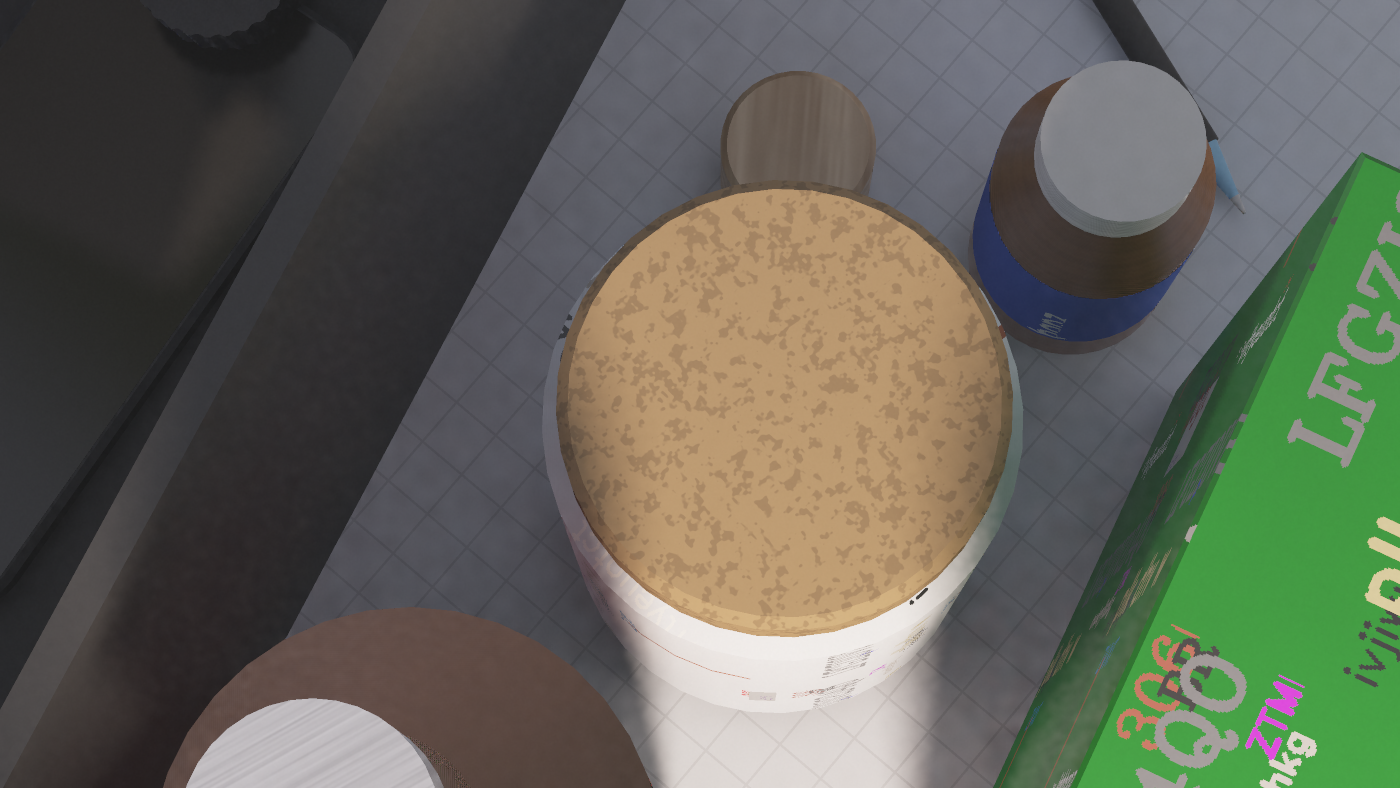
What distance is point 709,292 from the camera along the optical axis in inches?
21.69

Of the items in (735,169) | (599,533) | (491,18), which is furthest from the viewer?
(735,169)

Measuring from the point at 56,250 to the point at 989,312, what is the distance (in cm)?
22.6

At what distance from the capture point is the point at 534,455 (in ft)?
2.262

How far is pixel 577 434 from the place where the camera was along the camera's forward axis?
0.547 m

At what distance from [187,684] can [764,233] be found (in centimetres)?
14.3

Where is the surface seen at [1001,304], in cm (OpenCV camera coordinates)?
(6.1, -1.8, 67.5)

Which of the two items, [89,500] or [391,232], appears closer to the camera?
[391,232]

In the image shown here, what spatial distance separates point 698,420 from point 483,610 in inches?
5.87

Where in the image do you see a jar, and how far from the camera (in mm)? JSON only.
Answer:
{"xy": [780, 441], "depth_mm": 547}

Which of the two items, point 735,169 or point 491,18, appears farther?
point 735,169

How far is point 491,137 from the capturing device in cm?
63.5

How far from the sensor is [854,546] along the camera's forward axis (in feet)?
1.783

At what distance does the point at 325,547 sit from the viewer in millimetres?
676

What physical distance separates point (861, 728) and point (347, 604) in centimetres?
10.9

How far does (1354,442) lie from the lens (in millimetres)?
480

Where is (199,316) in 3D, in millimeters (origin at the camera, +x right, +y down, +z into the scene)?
(-103, -16, 686)

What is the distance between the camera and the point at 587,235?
2.288 ft
